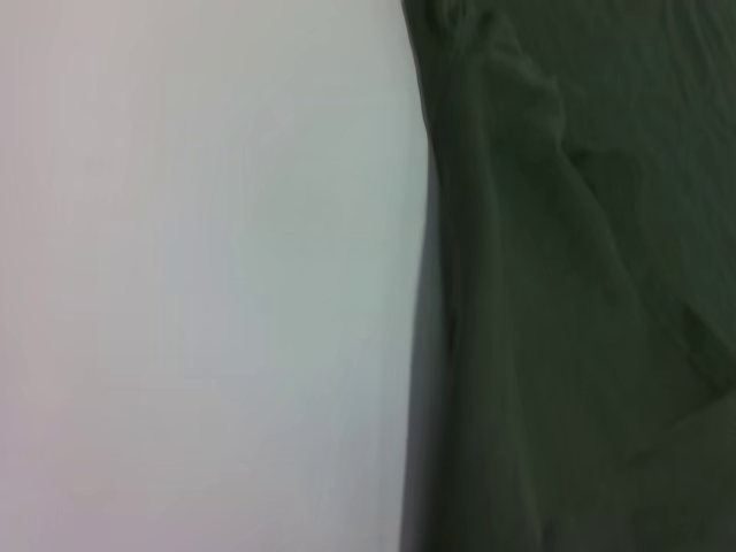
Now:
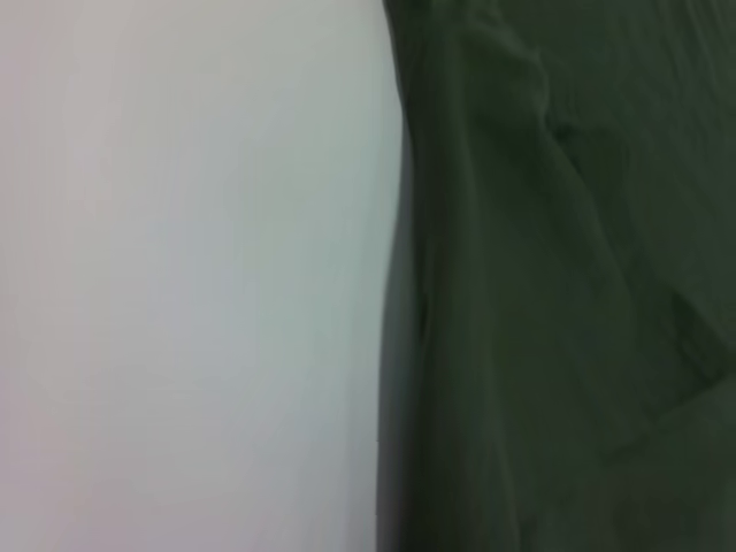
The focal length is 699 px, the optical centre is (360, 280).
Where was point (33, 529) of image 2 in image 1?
[115, 520]
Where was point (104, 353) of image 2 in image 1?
[171, 363]
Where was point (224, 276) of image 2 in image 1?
[274, 294]
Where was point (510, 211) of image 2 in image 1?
[530, 231]
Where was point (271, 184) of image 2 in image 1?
[314, 209]
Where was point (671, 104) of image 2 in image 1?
[681, 126]
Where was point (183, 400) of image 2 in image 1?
[240, 406]
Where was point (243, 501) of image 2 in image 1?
[293, 499]
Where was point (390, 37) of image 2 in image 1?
[418, 70]
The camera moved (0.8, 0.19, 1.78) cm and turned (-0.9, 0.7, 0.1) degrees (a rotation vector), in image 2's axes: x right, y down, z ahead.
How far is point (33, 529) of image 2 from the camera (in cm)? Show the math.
Match in image 1: (115, 520)
Lens distortion: small
Without the rotation = (115, 520) rotated by (0.9, -0.7, -0.1) degrees = (107, 509)
Disparity in x = 107 − 33 = 74 px
Pixels from centre = 107 − 360 = -253 px
Depth = (focal length × move right − pixels from centre × move ahead) / disparity = (699 × 0.8 − (-253) × 1.78) / 74 = (559.2 − (-450.34)) / 74 = 1009.54 / 74 = 13.6 cm
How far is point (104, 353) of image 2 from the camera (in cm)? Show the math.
Match in image 1: (171, 363)
Lens distortion: small
Without the rotation = (171, 363) rotated by (0.9, -0.7, -0.1) degrees = (162, 352)
Disparity in x = 162 − 104 = 58 px
Pixels from centre = 162 − 360 = -198 px
Depth = (focal length × move right − pixels from centre × move ahead) / disparity = (699 × 0.8 − (-198) × 1.78) / 58 = (559.2 − (-352.44)) / 58 = 911.64 / 58 = 15.7 cm
